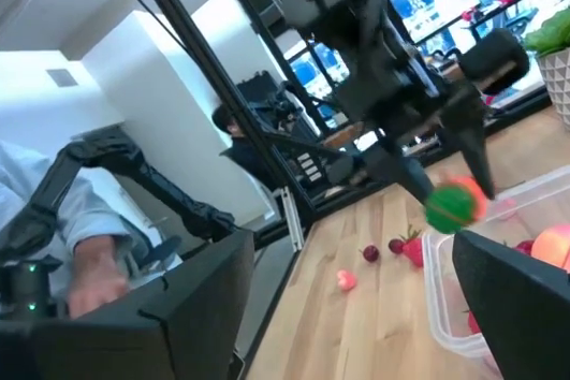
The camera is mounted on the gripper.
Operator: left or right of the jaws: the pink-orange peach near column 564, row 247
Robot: right
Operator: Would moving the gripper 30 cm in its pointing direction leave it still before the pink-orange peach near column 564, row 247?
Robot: nope
